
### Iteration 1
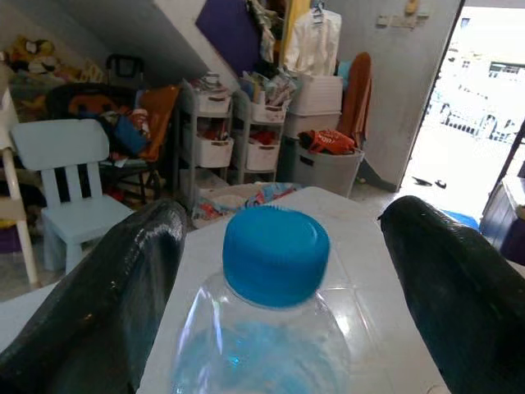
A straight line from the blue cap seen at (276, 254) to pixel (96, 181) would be 1.501 m long.
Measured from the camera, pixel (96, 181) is 1.403 m away.
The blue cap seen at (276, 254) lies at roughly 0.077 m from the camera.

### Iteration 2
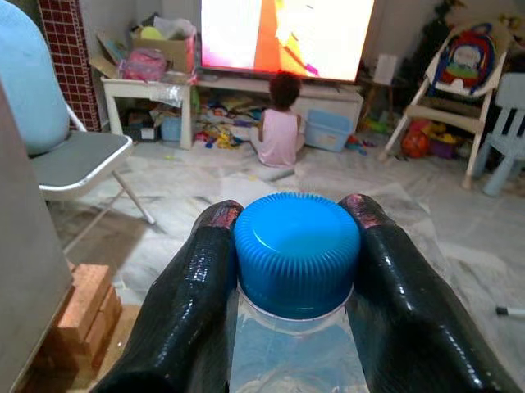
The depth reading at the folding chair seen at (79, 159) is 1.024 m.

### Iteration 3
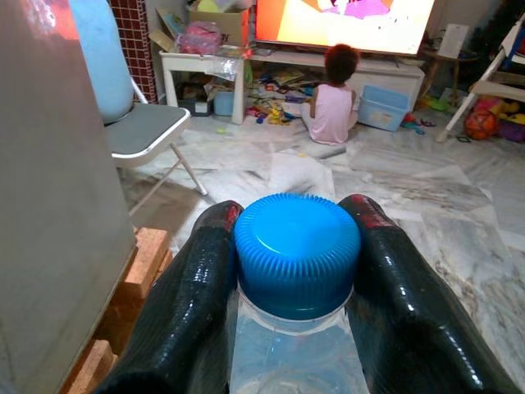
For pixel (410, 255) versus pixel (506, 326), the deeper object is pixel (506, 326).
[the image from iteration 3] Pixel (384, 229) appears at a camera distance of 0.075 m.
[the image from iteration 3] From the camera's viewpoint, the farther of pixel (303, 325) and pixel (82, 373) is pixel (82, 373).

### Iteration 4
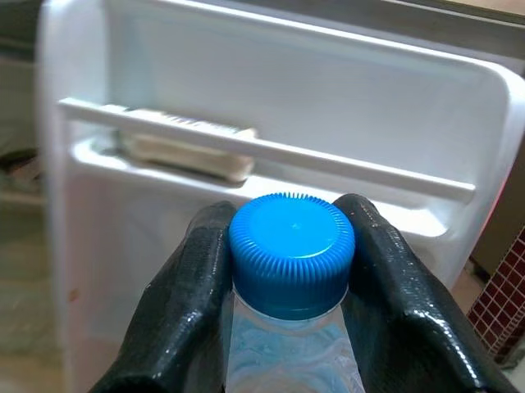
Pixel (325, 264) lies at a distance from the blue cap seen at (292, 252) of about 0.007 m.
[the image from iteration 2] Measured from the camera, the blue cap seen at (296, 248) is 0.068 m away.
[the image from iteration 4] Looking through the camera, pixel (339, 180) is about 0.247 m away.
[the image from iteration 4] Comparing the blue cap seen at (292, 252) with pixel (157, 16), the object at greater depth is pixel (157, 16).
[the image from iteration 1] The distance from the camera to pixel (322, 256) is 0.080 m.
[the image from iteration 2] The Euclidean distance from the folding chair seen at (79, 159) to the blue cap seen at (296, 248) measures 1.117 m.
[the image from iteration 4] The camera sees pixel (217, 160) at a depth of 0.250 m.
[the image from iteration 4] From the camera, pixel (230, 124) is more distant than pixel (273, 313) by 0.212 m.
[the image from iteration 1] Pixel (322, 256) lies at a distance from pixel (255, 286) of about 0.018 m.
